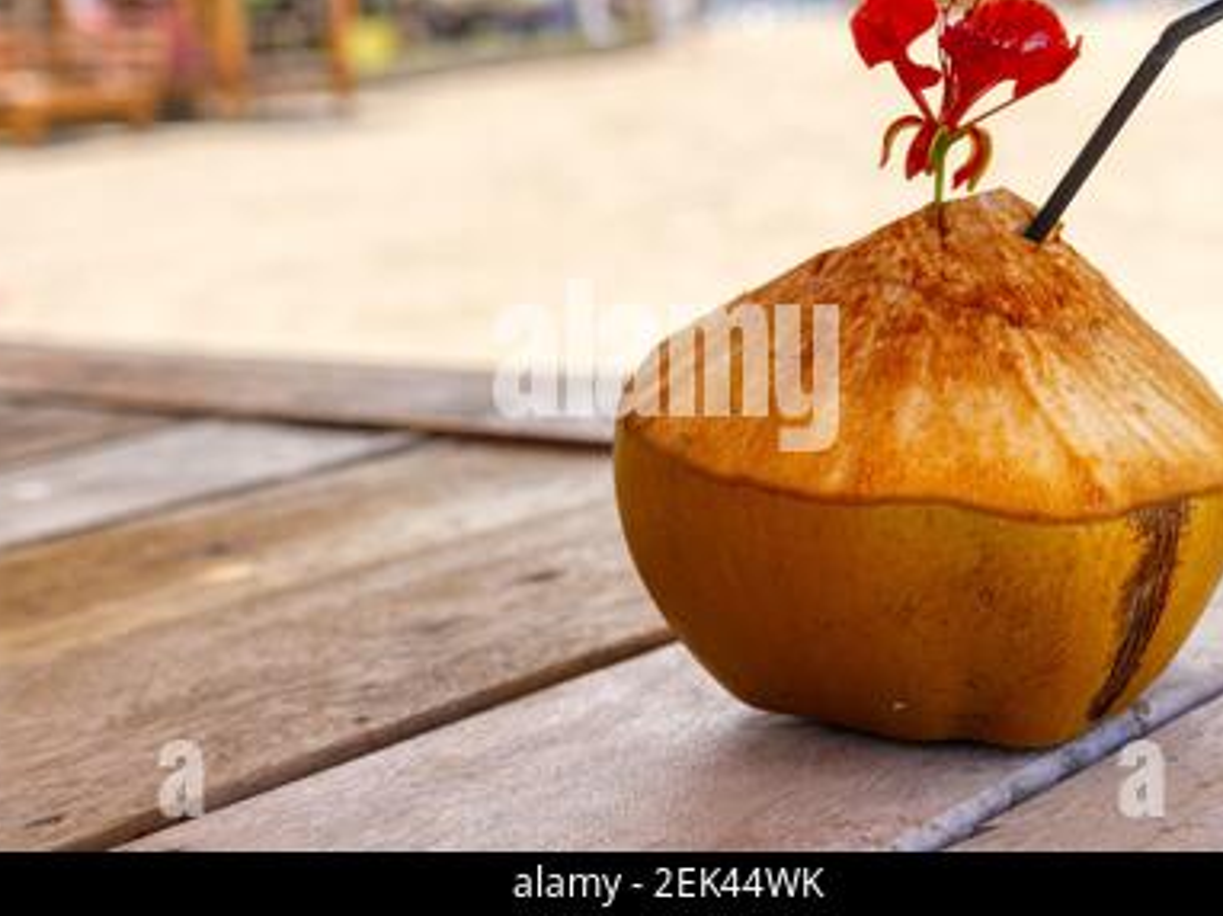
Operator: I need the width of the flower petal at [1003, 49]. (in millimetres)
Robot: The flower petal at [1003, 49] has a width of 32 mm.
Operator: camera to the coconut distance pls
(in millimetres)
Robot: From the lens, the coconut is about 900 mm away.
